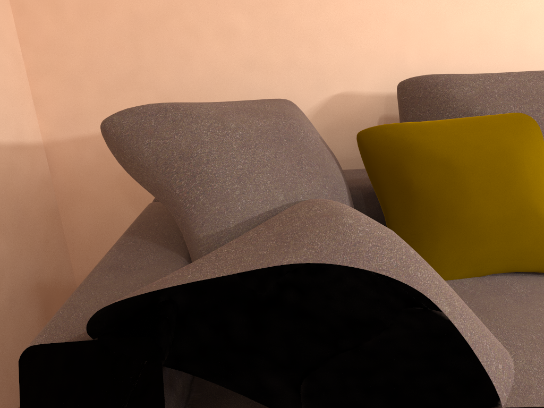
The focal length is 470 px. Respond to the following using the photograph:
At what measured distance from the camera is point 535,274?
4.53 ft

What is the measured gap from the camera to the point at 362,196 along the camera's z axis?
1.60 metres

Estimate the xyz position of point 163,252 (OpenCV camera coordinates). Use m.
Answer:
(-0.28, 0.12, 1.21)

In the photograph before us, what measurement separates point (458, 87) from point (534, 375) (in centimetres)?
99

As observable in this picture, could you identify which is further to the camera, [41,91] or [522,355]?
[41,91]

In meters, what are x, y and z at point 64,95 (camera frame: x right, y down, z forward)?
(-0.88, -0.46, 1.99)

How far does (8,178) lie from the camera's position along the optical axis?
1.81m

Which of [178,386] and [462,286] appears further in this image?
[462,286]

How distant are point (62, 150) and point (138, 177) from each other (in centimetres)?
105

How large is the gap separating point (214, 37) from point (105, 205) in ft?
2.94

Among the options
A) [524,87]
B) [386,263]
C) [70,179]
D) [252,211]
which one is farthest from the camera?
[70,179]

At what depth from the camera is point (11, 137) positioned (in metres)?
1.84

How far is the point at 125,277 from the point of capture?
1092mm

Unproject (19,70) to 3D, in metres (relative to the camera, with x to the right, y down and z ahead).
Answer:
(-1.03, -0.54, 1.91)

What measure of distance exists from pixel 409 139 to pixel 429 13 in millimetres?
747

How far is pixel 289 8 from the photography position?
183 centimetres

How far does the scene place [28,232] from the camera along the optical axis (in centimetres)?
192

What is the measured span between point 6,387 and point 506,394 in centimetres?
168

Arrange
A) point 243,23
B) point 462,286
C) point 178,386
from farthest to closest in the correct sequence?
1. point 243,23
2. point 462,286
3. point 178,386

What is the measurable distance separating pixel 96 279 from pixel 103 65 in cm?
116

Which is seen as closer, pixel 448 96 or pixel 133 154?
pixel 133 154

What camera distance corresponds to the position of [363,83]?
6.30 ft

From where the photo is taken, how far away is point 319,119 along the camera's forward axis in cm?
198
